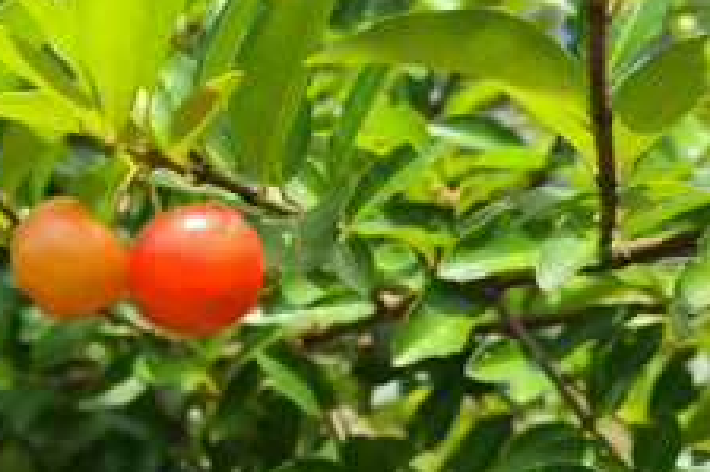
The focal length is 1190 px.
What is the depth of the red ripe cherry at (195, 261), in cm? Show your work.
Edge pixels: (126, 269), (264, 269)
Real size ≈ 2.4 cm
Size in the image = 264 − 126 = 138 px
Depth = focal length × real size ÷ size in the image = 1190 × 2.4 ÷ 138 = 20.7 cm
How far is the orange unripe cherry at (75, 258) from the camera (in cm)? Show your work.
Edge pixels: (67, 198), (67, 318)
Real size ≈ 2.2 cm
Size in the image = 318 − 198 = 120 px
Depth = focal length × real size ÷ size in the image = 1190 × 2.2 ÷ 120 = 21.8 cm
